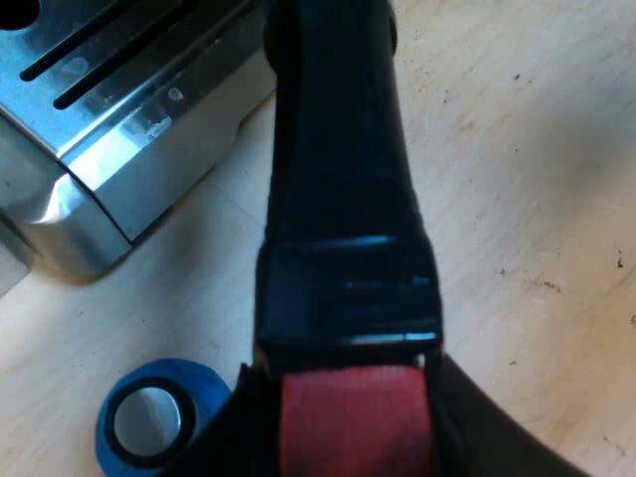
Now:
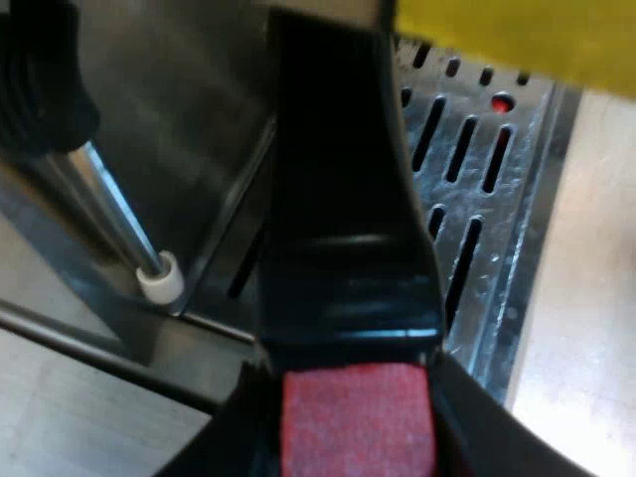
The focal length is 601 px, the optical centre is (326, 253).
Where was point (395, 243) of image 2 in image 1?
moved
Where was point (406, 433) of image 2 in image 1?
moved
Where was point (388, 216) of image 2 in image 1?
moved
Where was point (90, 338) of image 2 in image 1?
out of view
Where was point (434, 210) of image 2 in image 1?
out of view
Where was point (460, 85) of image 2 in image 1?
out of view
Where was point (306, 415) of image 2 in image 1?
moved
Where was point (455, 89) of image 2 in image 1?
out of view
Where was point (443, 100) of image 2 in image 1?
out of view
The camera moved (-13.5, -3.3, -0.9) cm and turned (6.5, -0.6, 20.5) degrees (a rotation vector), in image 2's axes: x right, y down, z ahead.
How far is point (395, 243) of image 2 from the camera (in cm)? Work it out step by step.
Same point in image 1: it moved, so can't triangulate
Estimated depth ≈ 8.7 cm
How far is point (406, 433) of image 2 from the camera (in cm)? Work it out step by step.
Same point in image 1: it moved, so can't triangulate
Estimated depth ≈ 8.0 cm
